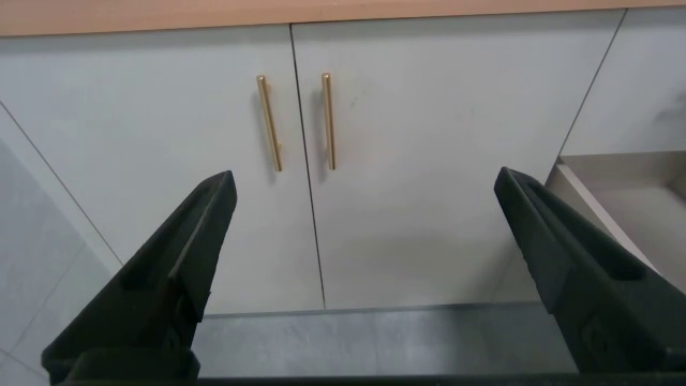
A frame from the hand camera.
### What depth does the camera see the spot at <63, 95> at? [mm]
~428 millimeters

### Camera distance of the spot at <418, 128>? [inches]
~19.8 inches

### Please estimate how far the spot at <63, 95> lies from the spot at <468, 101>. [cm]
~52.2 centimeters

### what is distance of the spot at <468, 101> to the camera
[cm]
~47.7 centimeters

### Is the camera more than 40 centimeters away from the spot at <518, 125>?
yes

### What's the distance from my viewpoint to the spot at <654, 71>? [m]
~0.465 meters

